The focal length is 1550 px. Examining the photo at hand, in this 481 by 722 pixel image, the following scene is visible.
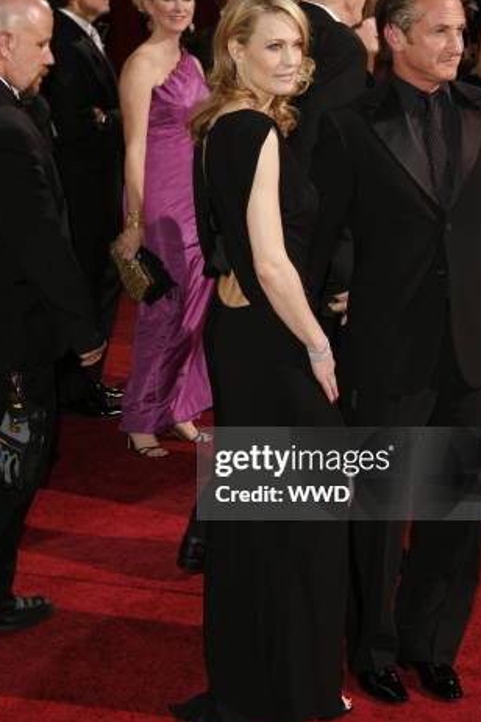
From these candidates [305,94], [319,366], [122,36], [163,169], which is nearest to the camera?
[319,366]

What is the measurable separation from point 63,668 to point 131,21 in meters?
9.83

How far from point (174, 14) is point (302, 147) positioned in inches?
65.4

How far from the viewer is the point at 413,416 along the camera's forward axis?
11.2 ft

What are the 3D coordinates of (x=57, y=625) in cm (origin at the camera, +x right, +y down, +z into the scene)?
(-47, 68, 403)

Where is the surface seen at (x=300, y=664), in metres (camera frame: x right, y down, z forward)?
(0.13, 0.65, 3.32)

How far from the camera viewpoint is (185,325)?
5.52m

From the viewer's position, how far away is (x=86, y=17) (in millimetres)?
5940

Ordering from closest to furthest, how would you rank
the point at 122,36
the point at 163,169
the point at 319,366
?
the point at 319,366 → the point at 163,169 → the point at 122,36

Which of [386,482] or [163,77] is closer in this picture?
[386,482]

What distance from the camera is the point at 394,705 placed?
3509mm

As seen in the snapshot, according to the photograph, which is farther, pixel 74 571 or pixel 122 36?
pixel 122 36

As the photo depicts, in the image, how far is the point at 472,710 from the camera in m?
3.50

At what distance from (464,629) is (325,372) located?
76cm

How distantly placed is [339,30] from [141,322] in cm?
188

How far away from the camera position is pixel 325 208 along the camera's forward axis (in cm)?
339

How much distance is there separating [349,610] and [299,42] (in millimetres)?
1297

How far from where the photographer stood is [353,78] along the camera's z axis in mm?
3874

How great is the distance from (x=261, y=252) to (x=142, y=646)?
1220 mm

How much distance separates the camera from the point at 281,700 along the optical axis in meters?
3.36

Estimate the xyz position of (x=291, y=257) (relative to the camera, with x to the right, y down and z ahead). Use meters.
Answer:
(0.11, -0.22, 3.30)

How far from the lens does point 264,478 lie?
336 cm

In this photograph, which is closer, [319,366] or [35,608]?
[319,366]
